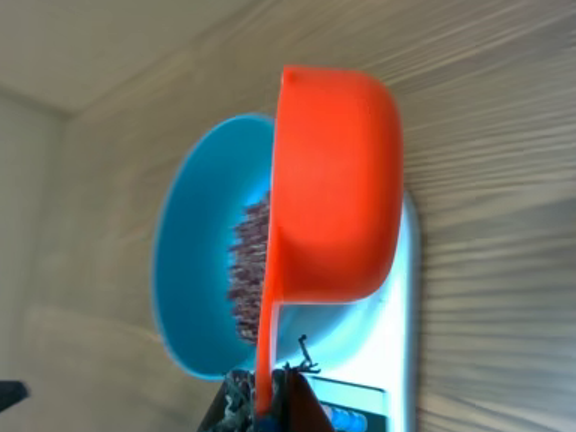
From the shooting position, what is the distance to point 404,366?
286mm

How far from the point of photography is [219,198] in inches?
14.92

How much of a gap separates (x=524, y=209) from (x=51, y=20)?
619 millimetres

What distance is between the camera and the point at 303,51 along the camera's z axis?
45.3cm

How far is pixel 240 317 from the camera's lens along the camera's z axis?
35.6 cm

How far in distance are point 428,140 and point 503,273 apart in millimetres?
104

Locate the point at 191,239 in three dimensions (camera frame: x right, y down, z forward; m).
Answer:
(-0.076, 0.018, 0.379)

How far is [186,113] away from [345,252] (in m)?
0.53

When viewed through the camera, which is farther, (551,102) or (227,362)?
(227,362)

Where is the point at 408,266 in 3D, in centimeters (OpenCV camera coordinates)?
(7.4, 3.1, 30.0)

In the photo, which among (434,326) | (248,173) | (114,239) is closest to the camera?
(434,326)

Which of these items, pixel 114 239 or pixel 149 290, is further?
pixel 114 239

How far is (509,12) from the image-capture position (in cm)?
30.7

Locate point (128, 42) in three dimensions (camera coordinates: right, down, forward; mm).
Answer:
(-219, -238, 664)

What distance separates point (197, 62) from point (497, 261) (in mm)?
458

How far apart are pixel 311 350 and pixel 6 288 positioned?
31.64 inches

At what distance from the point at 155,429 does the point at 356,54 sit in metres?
0.42

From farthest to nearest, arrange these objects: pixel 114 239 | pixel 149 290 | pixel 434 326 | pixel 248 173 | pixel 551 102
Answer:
pixel 114 239 → pixel 149 290 → pixel 248 173 → pixel 434 326 → pixel 551 102

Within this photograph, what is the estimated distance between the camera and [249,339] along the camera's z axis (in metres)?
0.34

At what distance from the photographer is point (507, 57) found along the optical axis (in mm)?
301

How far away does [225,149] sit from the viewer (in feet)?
1.15

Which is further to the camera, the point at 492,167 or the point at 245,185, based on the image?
the point at 245,185

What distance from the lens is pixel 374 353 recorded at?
0.982 ft
